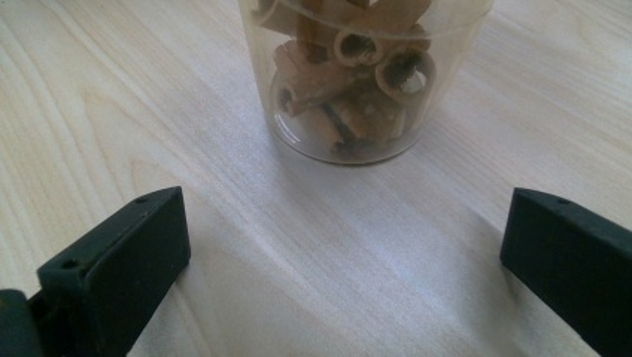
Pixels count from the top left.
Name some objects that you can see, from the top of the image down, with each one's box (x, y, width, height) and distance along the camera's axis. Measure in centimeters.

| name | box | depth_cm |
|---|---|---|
| brown cinnamon stick | [297, 0, 34, 62] | 7.2 |
| brown cinnamon stick | [274, 40, 97, 76] | 8.6 |
| brown cinnamon stick | [326, 86, 79, 60] | 9.2 |
| brown cinnamon stick | [297, 107, 47, 45] | 9.7 |

